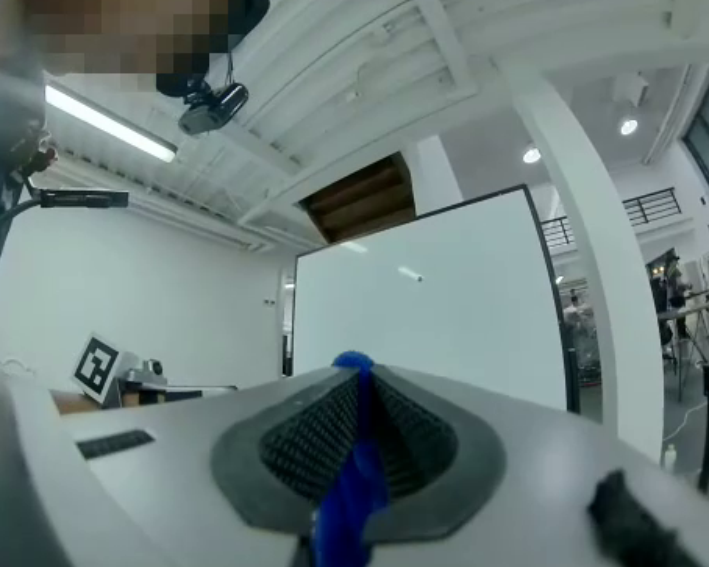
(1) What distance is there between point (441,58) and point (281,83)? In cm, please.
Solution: 111 cm
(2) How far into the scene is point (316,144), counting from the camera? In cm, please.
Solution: 184 cm
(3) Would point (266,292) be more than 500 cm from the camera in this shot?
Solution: no
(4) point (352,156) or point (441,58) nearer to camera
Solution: point (441,58)
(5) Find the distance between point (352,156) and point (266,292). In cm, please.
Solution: 241 cm
